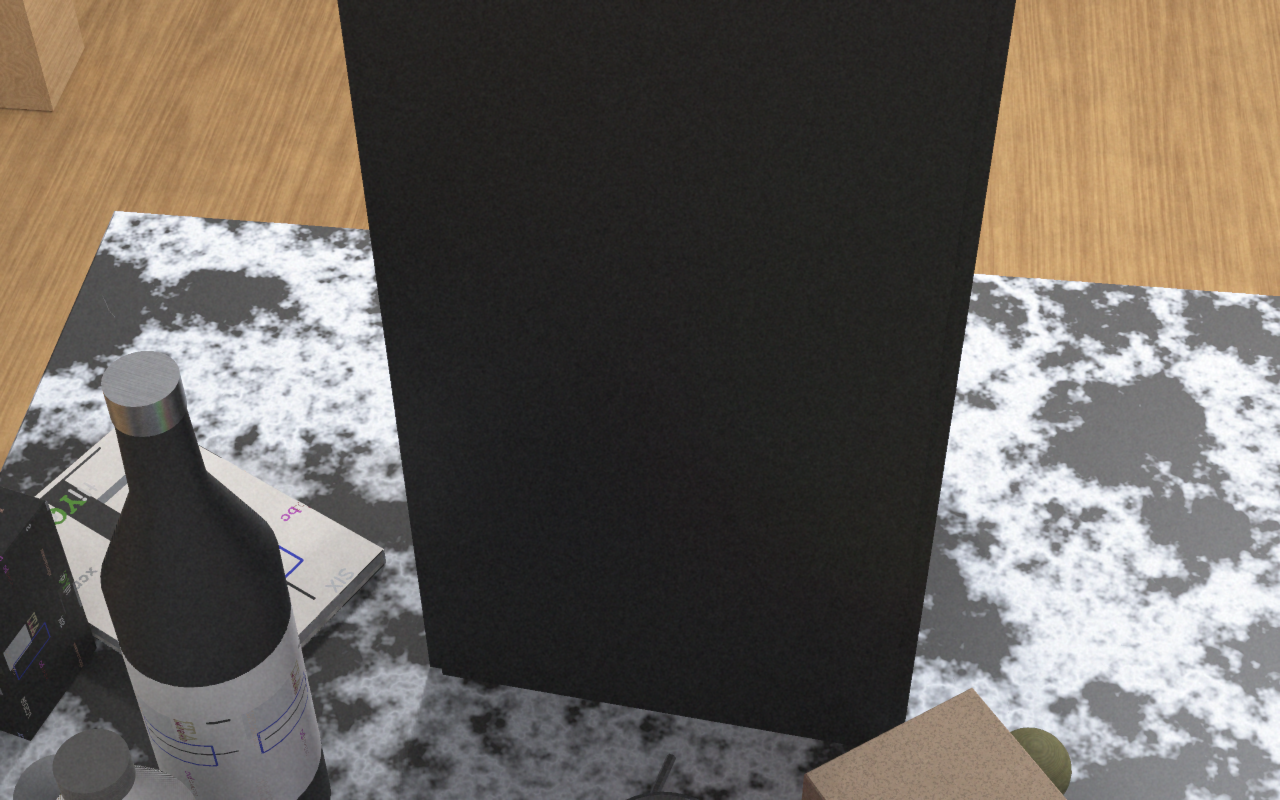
When the bottle located at <203, 608> and pixel <74, 596> are compared by camera distance, the farther is pixel <74, 596>.
When pixel <1147, 35> and pixel <565, 610> are compared by camera distance, the farther is pixel <1147, 35>.
When pixel <585, 755> and pixel <1002, 294> are compared by camera distance, the farther is pixel <1002, 294>.
When pixel <717, 99> and pixel <434, 653> are compared by camera distance, the farther is pixel <434, 653>.
Going straight from the bottle located at <203, 608> to pixel <565, 610> covers 0.210 metres.
